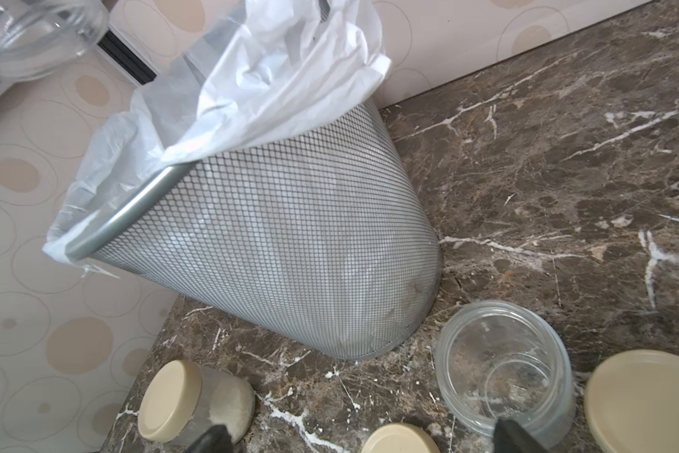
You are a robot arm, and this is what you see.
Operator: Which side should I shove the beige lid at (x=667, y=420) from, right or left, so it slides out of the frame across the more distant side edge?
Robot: right
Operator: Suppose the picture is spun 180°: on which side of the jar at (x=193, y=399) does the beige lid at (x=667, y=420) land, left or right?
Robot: left
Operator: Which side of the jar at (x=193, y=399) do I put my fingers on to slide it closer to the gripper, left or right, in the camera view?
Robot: left
